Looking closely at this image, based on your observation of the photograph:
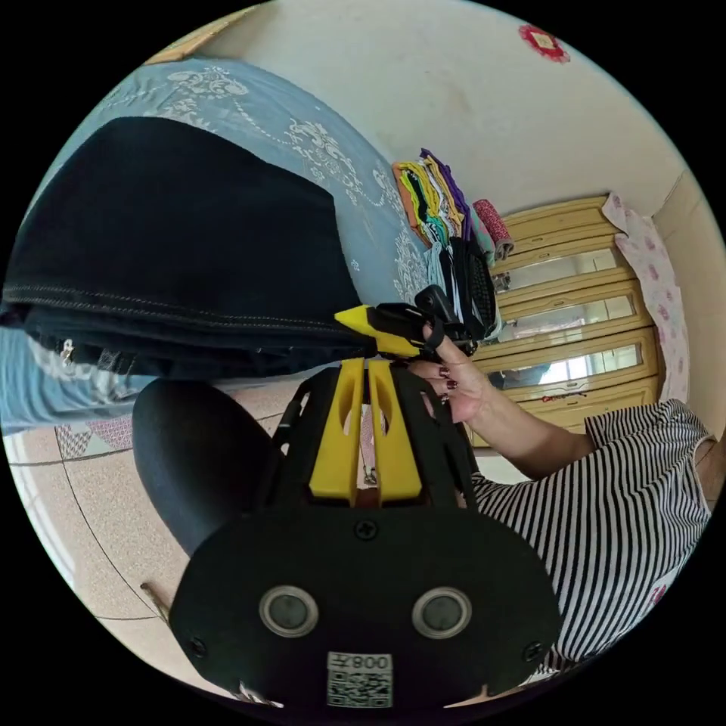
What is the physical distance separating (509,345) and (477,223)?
3.552ft

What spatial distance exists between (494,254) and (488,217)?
274 millimetres

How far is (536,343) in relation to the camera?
4.963 ft

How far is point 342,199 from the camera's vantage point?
45.3 centimetres

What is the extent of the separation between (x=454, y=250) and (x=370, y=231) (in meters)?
0.498

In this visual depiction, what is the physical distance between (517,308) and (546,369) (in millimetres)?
619

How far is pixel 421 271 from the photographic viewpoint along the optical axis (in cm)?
84.3

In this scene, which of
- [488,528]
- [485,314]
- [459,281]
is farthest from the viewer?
[485,314]

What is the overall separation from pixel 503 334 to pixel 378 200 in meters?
1.653

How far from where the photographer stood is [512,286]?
1586 millimetres

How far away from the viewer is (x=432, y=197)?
2.513 ft

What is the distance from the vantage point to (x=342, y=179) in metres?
0.477

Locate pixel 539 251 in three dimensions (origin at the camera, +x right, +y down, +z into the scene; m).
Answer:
(1.536, -1.048, 1.318)

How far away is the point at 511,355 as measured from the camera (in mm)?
1655

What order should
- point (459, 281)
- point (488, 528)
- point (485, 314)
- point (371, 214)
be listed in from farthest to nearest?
1. point (485, 314)
2. point (459, 281)
3. point (371, 214)
4. point (488, 528)

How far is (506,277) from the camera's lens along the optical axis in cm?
161.0

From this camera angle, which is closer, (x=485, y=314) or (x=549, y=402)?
(x=485, y=314)

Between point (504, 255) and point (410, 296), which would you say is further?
point (504, 255)

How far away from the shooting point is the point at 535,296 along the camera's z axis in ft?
4.765

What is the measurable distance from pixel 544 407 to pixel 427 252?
1709 mm

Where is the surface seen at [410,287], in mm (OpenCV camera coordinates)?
(153, -281, 684)

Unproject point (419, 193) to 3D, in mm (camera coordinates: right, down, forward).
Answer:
(266, -874, 816)

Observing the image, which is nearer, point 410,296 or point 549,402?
point 410,296
